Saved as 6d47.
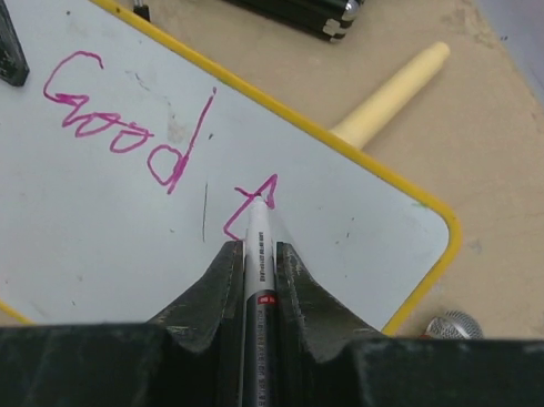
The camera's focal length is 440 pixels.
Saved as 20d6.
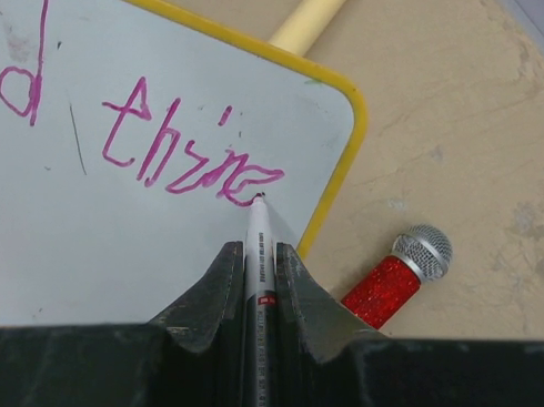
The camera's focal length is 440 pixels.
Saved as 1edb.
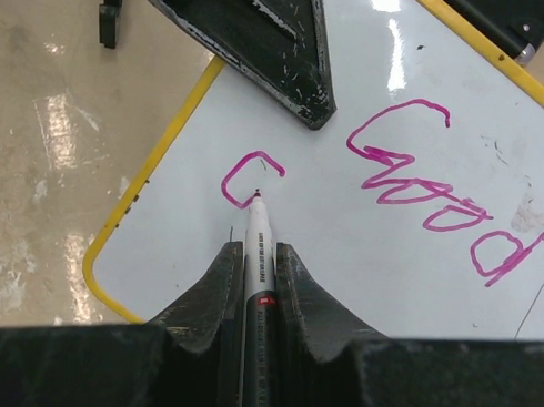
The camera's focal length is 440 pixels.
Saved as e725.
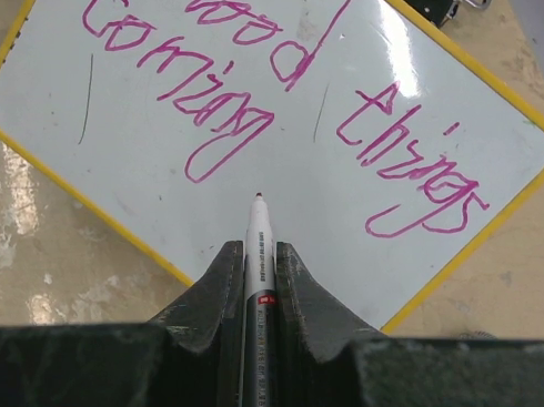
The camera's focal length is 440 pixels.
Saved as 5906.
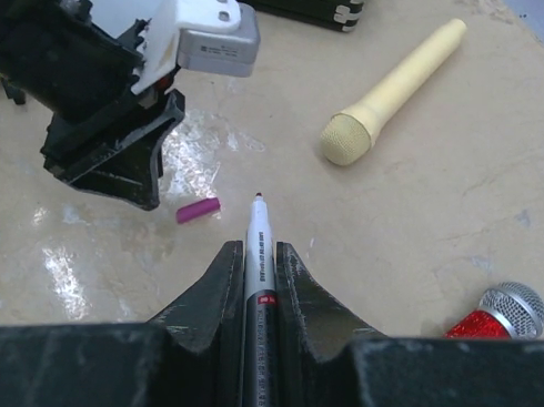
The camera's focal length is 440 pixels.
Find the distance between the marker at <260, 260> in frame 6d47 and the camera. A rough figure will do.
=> Around 0.13 meters.
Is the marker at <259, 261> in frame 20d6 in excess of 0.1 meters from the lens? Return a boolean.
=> True
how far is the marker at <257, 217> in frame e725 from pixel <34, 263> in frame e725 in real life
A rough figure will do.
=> Just about 0.29 meters.
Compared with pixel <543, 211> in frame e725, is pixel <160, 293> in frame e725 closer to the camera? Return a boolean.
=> True
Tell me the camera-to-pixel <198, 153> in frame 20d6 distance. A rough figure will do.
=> 0.19 meters from the camera.
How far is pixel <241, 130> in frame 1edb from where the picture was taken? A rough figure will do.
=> 0.19 meters, roughly.
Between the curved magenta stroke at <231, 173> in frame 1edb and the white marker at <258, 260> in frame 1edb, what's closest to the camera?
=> Closer: the white marker
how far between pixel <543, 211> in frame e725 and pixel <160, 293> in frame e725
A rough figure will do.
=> approx 0.45 meters
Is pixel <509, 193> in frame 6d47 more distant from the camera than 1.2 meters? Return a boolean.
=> False
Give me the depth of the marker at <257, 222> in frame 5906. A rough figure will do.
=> The marker at <257, 222> in frame 5906 sits about 0.16 meters away.
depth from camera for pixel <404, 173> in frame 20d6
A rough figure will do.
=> 0.43 meters or so.
